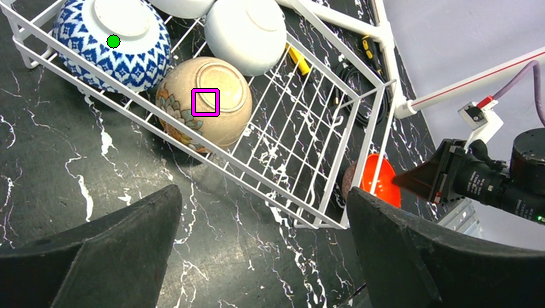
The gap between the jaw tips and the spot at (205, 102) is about 16.5 cm.
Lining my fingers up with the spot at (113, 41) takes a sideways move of 14.4 cm left.
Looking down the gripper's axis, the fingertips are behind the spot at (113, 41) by 16.7 cm.
